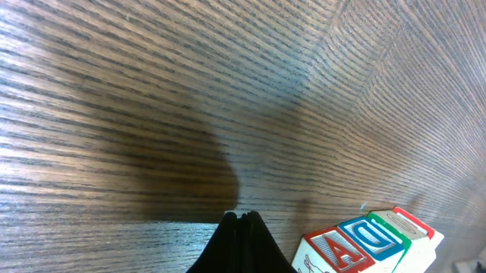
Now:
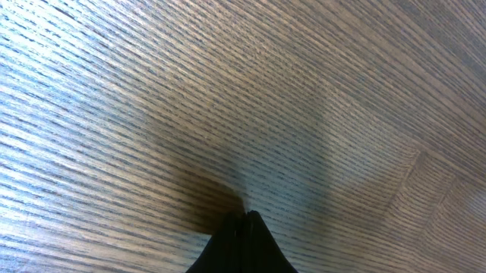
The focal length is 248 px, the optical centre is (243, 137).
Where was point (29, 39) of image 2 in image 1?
out of view
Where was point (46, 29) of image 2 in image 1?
out of view
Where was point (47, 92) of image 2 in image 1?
out of view
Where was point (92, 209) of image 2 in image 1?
out of view
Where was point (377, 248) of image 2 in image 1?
[298, 121]
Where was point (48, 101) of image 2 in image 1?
out of view
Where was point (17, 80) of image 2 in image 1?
out of view
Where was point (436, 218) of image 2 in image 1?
[373, 83]
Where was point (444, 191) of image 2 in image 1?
[386, 45]
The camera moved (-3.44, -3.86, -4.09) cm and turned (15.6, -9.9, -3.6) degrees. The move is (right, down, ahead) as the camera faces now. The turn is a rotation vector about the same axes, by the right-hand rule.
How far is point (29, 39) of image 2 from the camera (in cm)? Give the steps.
Match in image 1: out of view, so can't triangulate
Depth: about 6.7 cm
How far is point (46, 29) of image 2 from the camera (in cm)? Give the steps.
Match in image 1: out of view, so can't triangulate
Depth: about 6.8 cm
